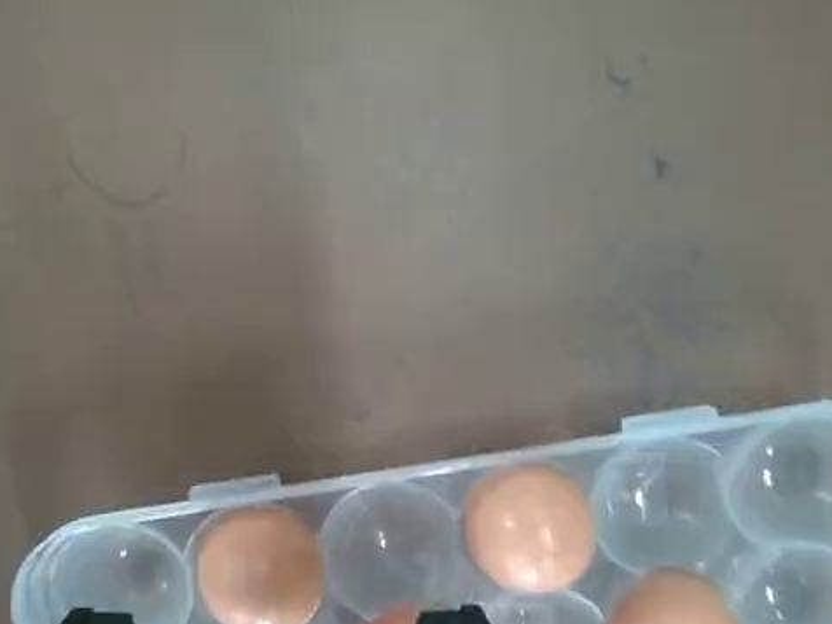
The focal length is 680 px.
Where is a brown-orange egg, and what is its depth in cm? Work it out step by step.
Pixel: (261, 579)
Edge pixels: (198, 571), (322, 571)
Apparent size = 322 − 198 = 124 px
Actual size ≈ 4.0 cm
Distance from the camera = focal length × actual size / apparent size = 680 × 4.0 / 124 = 21.9 cm
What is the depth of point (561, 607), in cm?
24.3
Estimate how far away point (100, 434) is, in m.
0.253
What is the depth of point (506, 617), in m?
0.245
